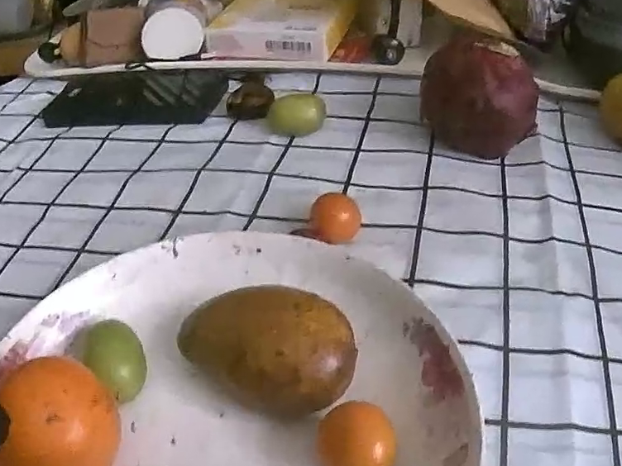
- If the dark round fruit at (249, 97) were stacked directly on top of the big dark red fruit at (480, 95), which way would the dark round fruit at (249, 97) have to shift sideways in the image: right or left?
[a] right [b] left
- a
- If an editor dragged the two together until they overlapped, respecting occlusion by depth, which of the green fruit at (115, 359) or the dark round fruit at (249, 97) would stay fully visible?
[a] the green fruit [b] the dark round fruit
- a
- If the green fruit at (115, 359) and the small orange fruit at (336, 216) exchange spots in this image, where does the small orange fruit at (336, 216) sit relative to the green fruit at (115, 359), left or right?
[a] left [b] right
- a
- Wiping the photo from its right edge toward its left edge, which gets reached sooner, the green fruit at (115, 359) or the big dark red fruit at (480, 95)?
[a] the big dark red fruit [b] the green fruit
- a
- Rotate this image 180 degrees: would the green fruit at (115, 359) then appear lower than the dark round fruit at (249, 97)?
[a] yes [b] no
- b
